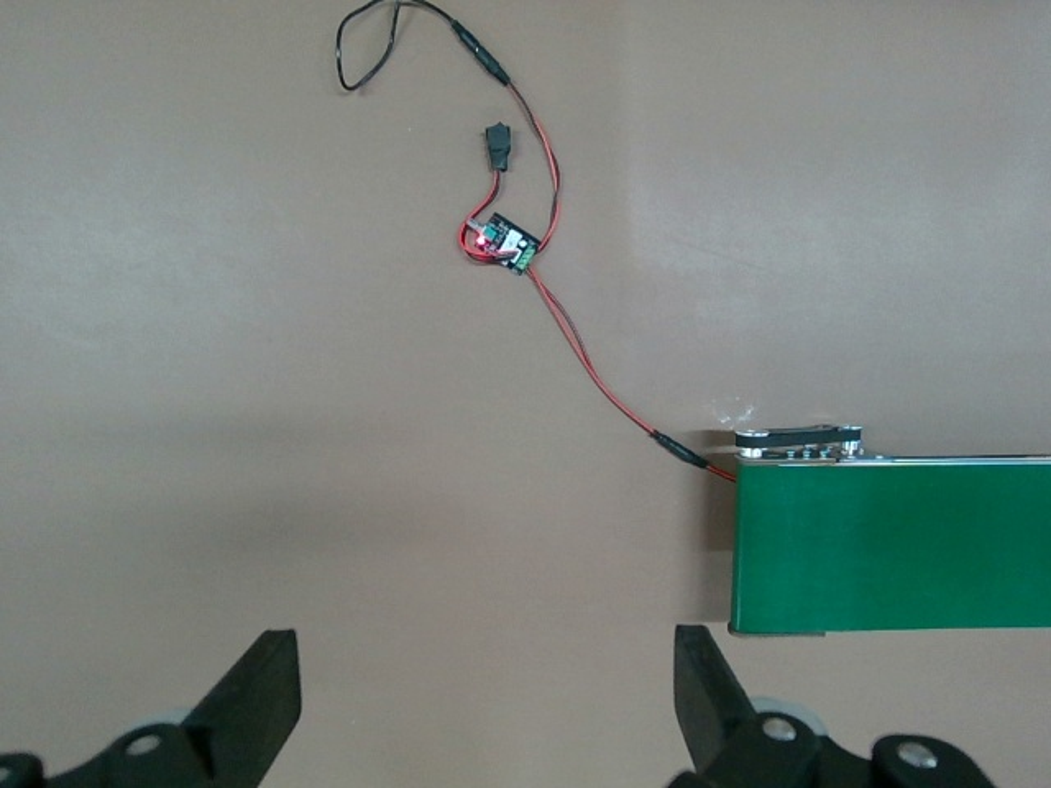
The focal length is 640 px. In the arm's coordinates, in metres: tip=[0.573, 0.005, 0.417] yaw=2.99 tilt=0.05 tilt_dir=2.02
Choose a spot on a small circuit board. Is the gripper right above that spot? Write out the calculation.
Small circuit board: pixel (501, 237)
Where the gripper would land: (506, 408)
Offset right in the image ≈ 0.000 m
Offset up in the image ≈ 0.153 m
Image right, in the arm's axes = (cos(yaw), sin(yaw)) = (cos(2.99), sin(2.99)) = (-0.989, 0.151)
Image up, in the arm's axes = (-sin(yaw), cos(yaw)) = (-0.151, -0.989)
Move = offset right * image right + offset up * image up = 0.000 * (-0.989, 0.151) + 0.153 * (-0.151, -0.989) = (-0.023, -0.151) m
New position = tip + move = (0.573, 0.005) + (-0.023, -0.151) = (0.550, -0.146) m
Distance to move = sqrt((-0.023)^2 + (-0.151)^2) = 0.153 m
Lined up (within 0.02 m)? 0.153 >= 0.02, so no
